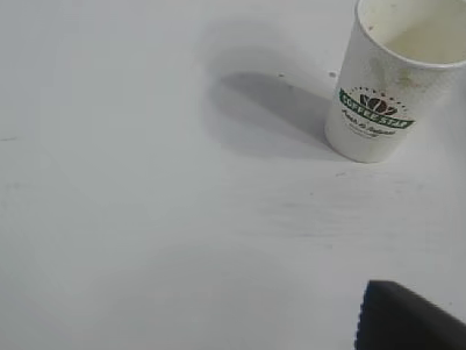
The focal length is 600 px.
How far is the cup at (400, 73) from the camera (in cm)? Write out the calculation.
Physical size ≈ 7.5 cm
Endpoints: (352, 29), (434, 104)
Size in the image = √((434 - 352)² + (104 - 29)²) = 111 px
Distance from the camera = focal length · physical size / size in the image = 600 · 7.5 / 111 = 40.5 cm
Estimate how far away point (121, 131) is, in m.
0.47
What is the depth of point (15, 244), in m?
0.41
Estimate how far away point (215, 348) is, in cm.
37.5
